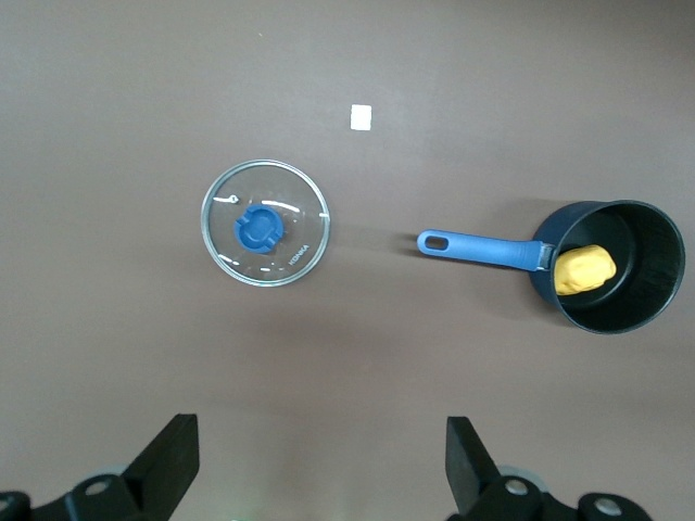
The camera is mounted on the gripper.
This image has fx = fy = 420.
**How far off is the spot at (64, 345) from whoever took this picture? Use cm.**
around 59.5 cm

**what is distance of the spot at (166, 317) to the camera
Use cm.**
around 59.1 cm

**The spot at (571, 195) is how far from the camera? Use cm.**
around 57.5 cm

**Let me know the depth of the spot at (493, 390). Use cm.**
around 62.7 cm

**please estimate depth for the spot at (13, 188)
Use cm.**
around 55.1 cm

**Tell me how far into the scene the spot at (376, 284) sits, measured from the camera. Use cm.**
around 59.1 cm

**Distance of the spot at (68, 211) from the lens? Use cm.**
around 55.9 cm

